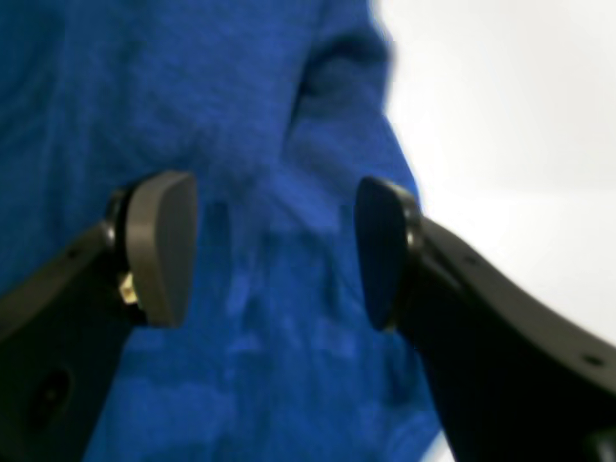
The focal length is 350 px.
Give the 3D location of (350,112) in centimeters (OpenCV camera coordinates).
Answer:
(2.0, -5.6, 17.0)

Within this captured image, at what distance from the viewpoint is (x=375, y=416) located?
184mm

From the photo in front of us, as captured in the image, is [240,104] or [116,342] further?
[240,104]

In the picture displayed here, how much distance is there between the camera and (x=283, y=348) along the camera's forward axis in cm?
17.9

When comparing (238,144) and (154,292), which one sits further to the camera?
(238,144)

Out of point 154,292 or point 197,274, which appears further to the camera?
point 197,274

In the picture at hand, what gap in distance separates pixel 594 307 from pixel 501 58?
0.13 metres

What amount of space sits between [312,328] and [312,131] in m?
0.10

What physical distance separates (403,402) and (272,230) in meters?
0.11

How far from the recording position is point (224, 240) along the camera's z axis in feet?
0.57

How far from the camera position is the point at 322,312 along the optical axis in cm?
18.0

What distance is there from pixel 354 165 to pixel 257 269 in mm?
70

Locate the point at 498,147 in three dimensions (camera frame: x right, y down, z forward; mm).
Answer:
(90, -40, 179)

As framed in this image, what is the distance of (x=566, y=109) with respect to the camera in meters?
0.18

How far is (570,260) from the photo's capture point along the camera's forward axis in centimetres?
18.5

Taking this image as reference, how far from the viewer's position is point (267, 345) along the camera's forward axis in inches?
7.03

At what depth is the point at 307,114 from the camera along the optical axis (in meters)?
0.17

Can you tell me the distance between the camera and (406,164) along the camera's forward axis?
175mm

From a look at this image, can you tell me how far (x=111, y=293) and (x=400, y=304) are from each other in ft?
0.23

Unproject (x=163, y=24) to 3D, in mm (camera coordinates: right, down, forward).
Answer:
(-67, -96, 157)

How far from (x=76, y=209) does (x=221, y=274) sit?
7.9 centimetres
